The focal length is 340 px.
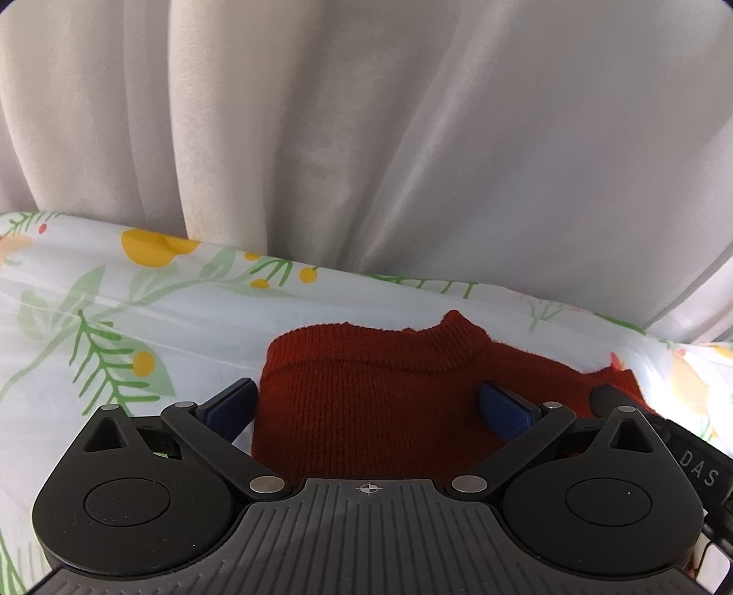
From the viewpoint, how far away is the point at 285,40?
0.121 m

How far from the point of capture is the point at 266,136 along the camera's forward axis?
0.536 feet

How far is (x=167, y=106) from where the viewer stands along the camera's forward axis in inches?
5.88

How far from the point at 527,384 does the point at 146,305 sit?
0.632 ft

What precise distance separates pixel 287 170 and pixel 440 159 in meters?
0.095

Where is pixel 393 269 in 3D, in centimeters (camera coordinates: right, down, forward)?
(2.0, -2.7, 26.5)

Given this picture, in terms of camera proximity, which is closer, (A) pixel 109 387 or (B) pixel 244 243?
(A) pixel 109 387

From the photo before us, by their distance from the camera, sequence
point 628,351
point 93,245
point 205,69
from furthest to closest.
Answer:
point 628,351 > point 93,245 > point 205,69

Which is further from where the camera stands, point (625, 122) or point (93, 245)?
point (93, 245)

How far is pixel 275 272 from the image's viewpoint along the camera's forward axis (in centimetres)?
19.2

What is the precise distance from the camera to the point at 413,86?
6.16 inches

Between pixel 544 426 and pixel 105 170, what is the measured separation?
288 millimetres

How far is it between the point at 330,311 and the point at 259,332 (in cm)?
3.9

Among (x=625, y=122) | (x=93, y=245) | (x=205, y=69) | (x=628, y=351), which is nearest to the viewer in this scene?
(x=205, y=69)

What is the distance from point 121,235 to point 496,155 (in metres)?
0.255

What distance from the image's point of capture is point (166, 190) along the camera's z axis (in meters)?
0.198

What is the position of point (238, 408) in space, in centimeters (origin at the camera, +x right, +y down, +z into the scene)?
(-4.6, 3.7, 11.1)

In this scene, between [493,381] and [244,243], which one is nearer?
[493,381]

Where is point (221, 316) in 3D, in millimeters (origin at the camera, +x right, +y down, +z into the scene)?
(-75, 6, 164)

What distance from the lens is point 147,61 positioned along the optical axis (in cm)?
12.6

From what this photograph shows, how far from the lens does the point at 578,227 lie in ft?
0.725

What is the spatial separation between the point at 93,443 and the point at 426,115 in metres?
0.207

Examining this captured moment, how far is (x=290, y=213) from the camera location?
0.225m
